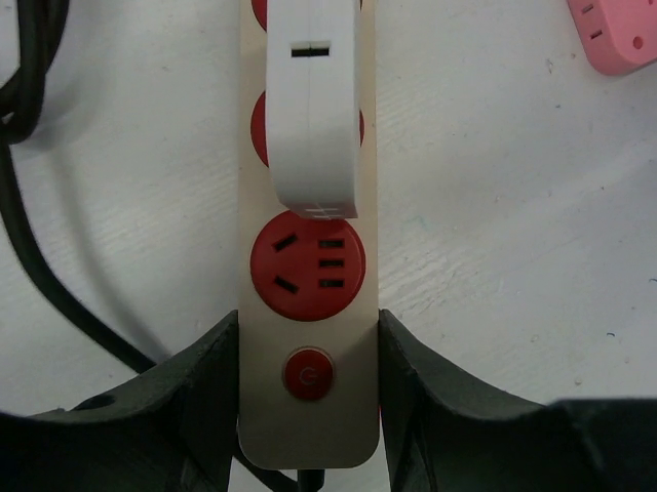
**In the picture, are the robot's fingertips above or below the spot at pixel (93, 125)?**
below

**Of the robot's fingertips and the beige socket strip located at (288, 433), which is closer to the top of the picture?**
the robot's fingertips

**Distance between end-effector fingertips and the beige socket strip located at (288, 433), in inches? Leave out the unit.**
1.6

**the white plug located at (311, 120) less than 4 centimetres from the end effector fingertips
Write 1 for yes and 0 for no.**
0

